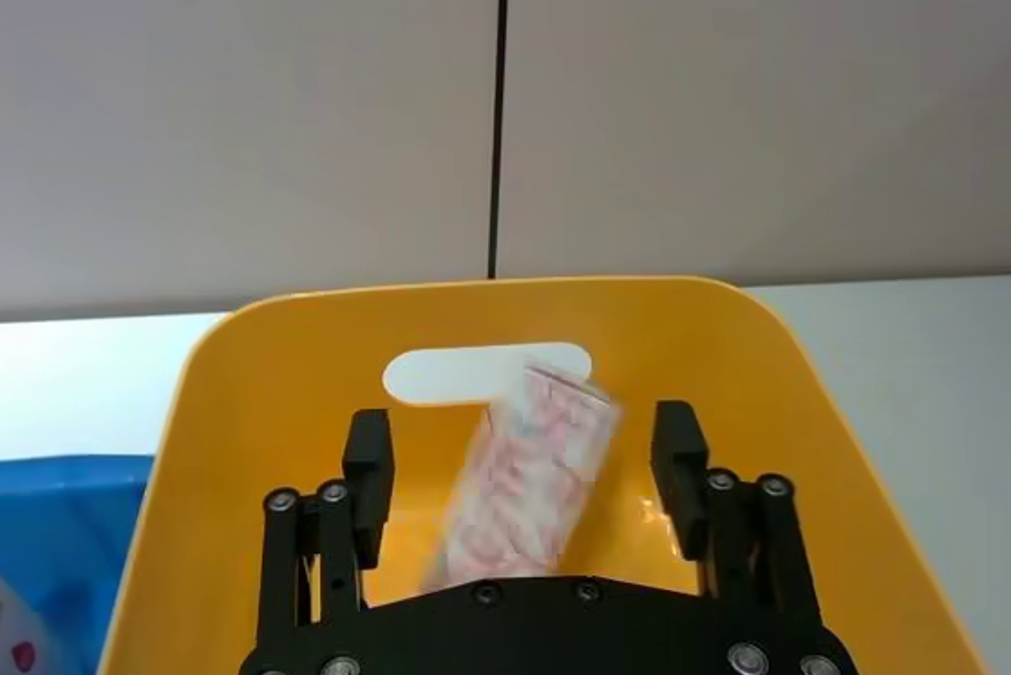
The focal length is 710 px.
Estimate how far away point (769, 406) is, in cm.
22.8
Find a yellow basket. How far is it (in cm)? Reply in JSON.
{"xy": [274, 382], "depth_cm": 24.7}
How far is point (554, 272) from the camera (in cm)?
42.4
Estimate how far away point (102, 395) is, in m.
0.353
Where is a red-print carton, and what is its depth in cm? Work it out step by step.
Pixel: (543, 437)
Edges: (465, 468), (579, 515)
Size in the image = sqrt((579 - 465)^2 + (515 - 468)^2) = 123 px
True size: about 4.0 cm
Depth = focal length * true size / size in the image = 710 * 4.0 / 123 = 23.1 cm
